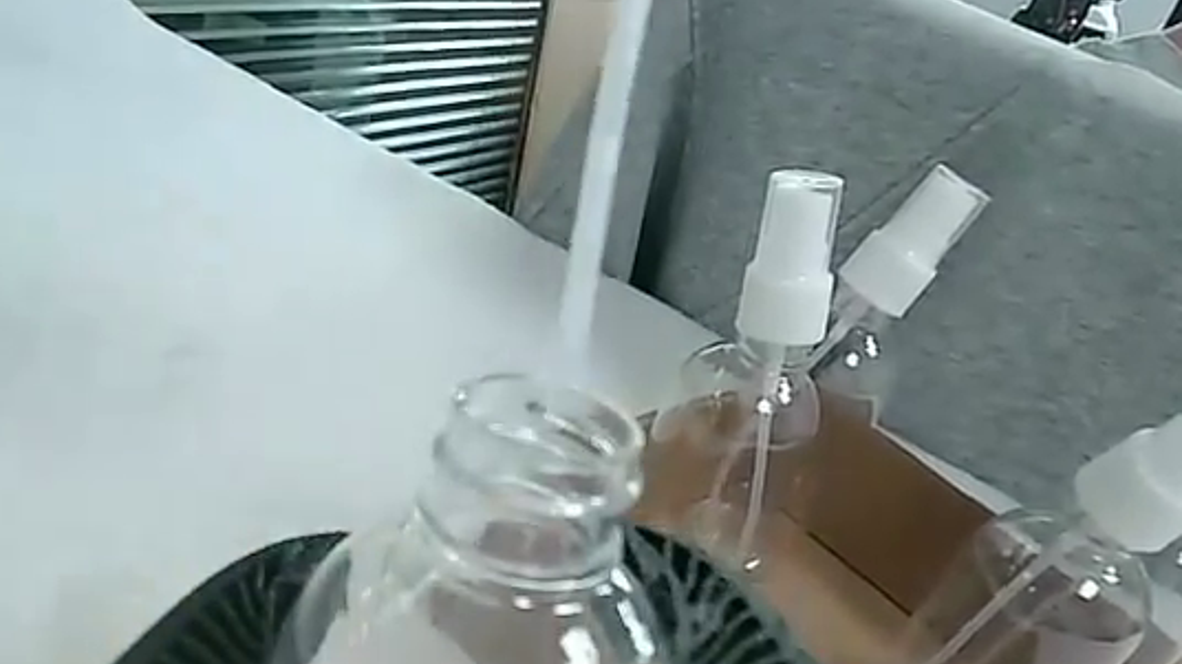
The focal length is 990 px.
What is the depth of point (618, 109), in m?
0.494
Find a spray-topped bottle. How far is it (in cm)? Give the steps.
Position in the image: (889, 272)
Edge pixels: (846, 263), (916, 299)
Apparent size = √((916 − 846)² + (299 − 263)²) = 79 px
Physical size ≈ 2.1 cm
Distance = focal length × physical size / apparent size = 990 × 2.1 / 79 = 26.3 cm
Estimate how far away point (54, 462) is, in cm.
30.5
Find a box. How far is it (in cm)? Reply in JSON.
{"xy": [865, 543], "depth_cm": 35.4}
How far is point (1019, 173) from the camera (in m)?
0.370
